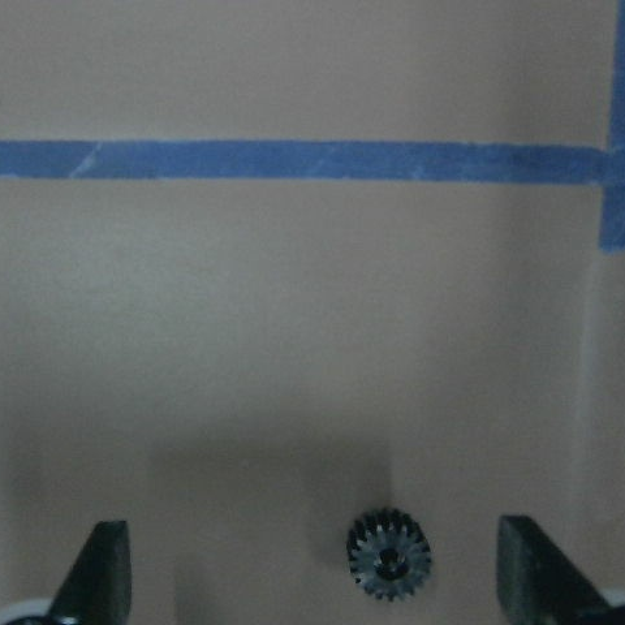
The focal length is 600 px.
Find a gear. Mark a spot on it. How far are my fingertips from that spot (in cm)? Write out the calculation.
Where the fingertips would meet: at (309, 531), depth ≈ 16.0 cm
Gear: at (387, 547), depth ≈ 16.4 cm
Forward = object depth - fingertip depth = 16.4 - 16.0 = 0.4 cm
Right of the fingertips ≈ 2.1 cm
Down from the fingertips ≈ 0.6 cm
Straight-line distance = √(forward² + right² + down²) = √(0.4² + 2.1² + 0.6²) = 2.2 cm
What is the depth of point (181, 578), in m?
0.17
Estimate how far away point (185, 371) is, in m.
0.17
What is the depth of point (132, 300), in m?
0.17
